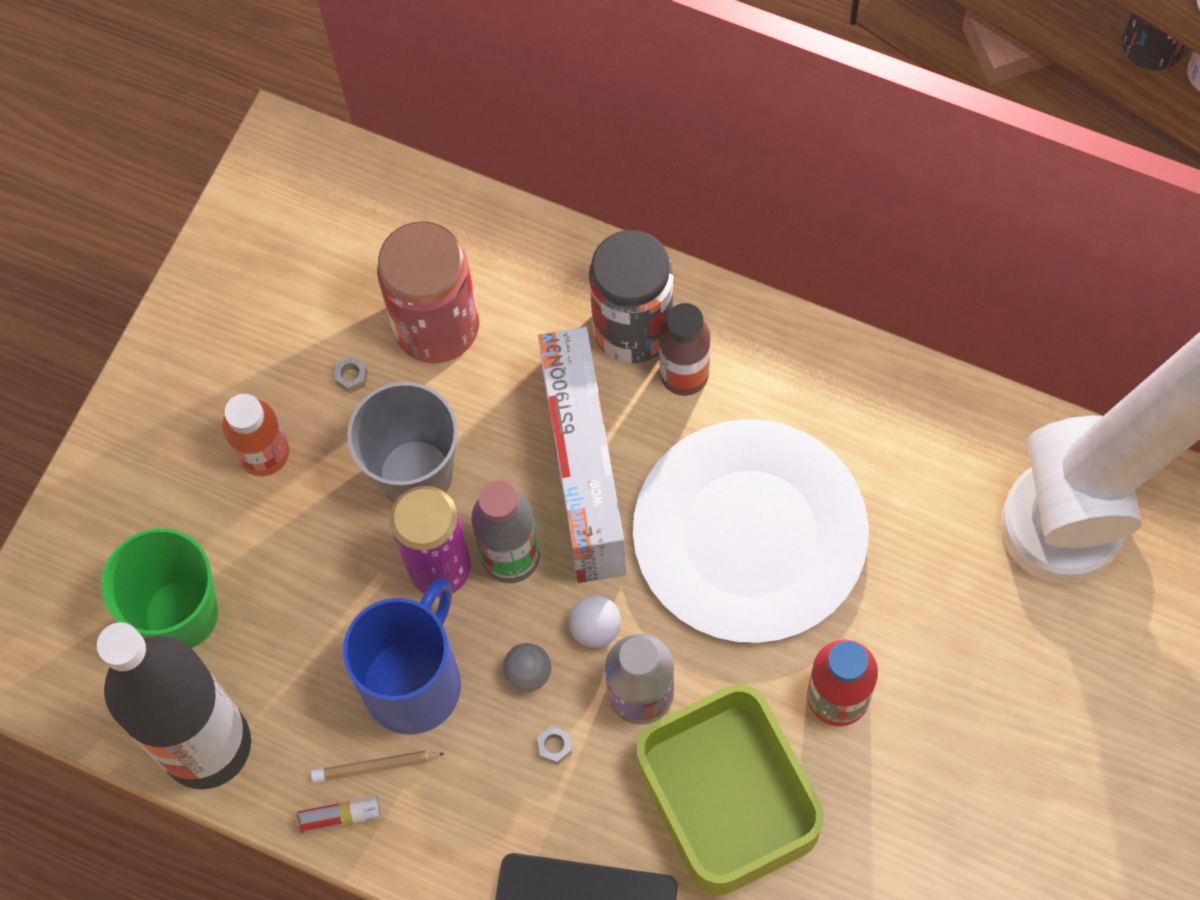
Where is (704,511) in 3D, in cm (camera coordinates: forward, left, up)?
(186.2, -8.8, -5.2)

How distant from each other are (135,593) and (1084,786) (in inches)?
30.96

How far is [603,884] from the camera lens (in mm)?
1750

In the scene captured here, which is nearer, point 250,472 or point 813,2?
point 250,472

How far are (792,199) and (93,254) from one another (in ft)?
4.139

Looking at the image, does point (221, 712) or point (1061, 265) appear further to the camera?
point (1061, 265)

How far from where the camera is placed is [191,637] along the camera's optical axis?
5.905ft

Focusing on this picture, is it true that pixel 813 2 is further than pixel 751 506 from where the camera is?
Yes

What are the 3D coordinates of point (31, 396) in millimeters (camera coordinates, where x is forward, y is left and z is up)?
(2905, 746, 70)

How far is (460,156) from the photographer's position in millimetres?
2282

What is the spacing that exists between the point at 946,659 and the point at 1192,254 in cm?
39.4

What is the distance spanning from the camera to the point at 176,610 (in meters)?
1.846

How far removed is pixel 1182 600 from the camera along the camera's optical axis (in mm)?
1826

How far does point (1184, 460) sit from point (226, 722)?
82.3 cm

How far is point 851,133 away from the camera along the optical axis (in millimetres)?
1897

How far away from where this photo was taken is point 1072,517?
1.703 m

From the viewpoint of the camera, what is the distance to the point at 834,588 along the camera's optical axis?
1825mm
